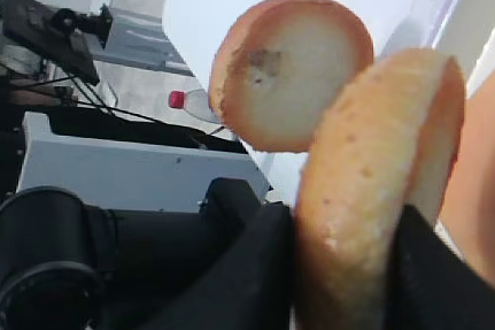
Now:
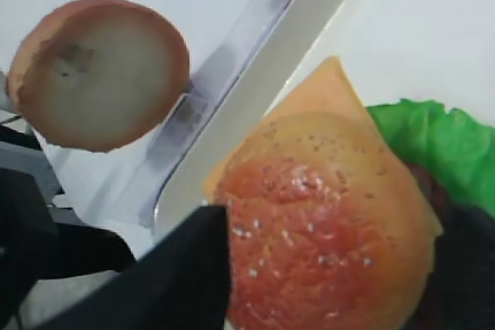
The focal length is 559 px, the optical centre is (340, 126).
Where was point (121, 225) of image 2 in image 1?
hidden
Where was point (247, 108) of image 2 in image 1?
hidden
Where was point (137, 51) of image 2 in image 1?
[320, 44]
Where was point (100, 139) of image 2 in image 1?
[298, 138]
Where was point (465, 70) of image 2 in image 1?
out of view
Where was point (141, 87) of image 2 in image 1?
[330, 81]
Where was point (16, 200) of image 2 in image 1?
[234, 206]
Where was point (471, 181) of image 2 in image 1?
out of view
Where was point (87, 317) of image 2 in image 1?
on the gripper
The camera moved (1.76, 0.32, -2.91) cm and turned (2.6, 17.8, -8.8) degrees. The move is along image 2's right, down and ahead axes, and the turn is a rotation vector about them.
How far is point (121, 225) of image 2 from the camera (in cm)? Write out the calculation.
Same point in image 1: hidden, so can't triangulate
Estimated depth: about 35.2 cm
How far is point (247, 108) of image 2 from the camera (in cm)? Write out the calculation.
Same point in image 1: hidden, so can't triangulate
Estimated depth: about 31.2 cm
